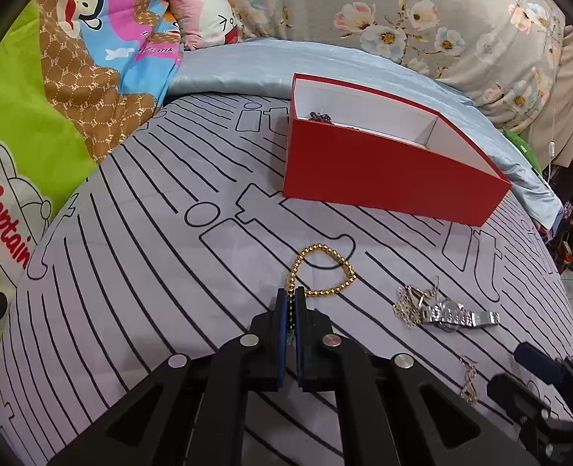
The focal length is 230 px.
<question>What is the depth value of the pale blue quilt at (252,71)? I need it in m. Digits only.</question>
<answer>0.341</answer>
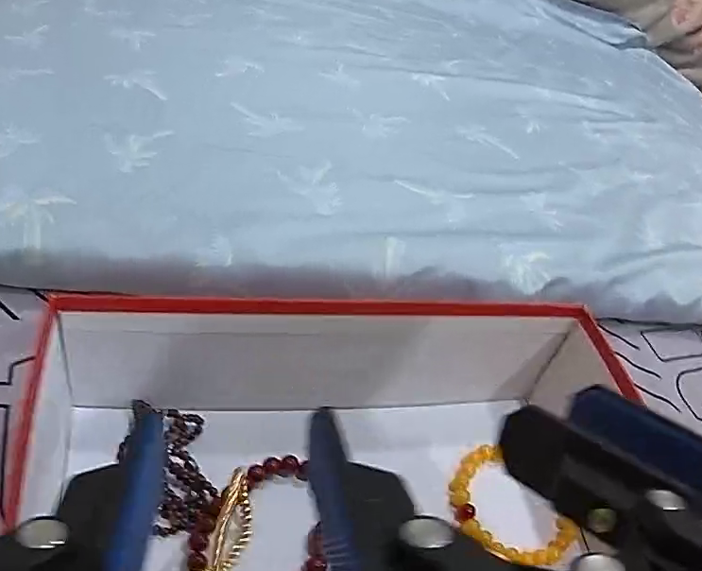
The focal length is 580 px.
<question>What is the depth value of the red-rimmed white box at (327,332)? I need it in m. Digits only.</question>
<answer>0.221</answer>
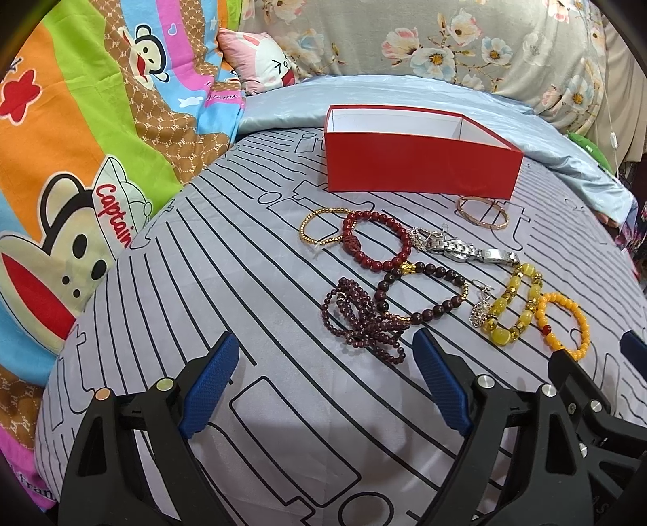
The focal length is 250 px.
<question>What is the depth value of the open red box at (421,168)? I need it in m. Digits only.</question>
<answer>0.230</answer>
